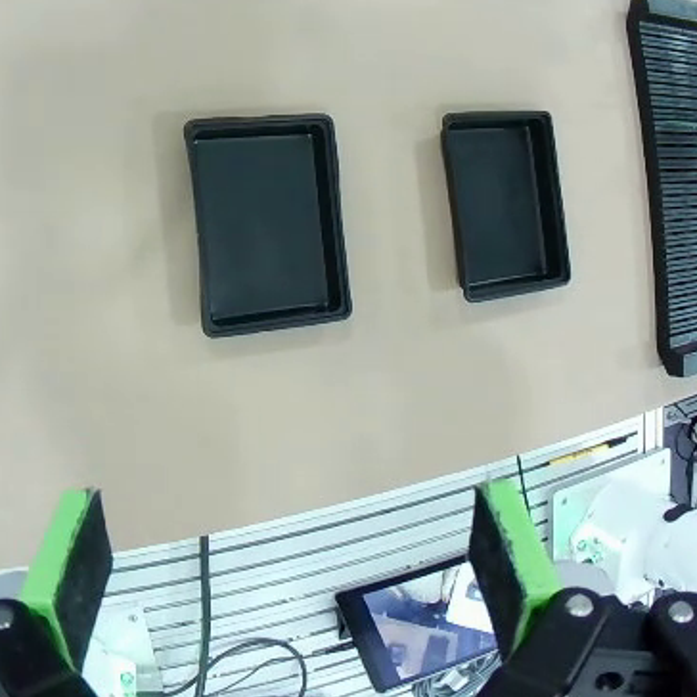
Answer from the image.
How long is the black tray at <265, 182> from one end to the other in meters?

0.187m.

What's the black tray at <265, 182>'s width in meters?

0.130m.

